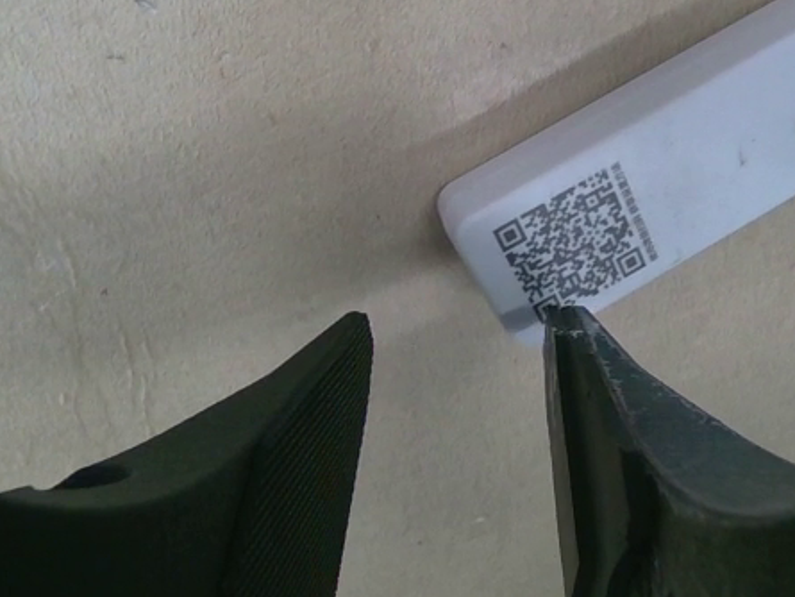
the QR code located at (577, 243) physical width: 3 cm
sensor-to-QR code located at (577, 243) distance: 15 cm
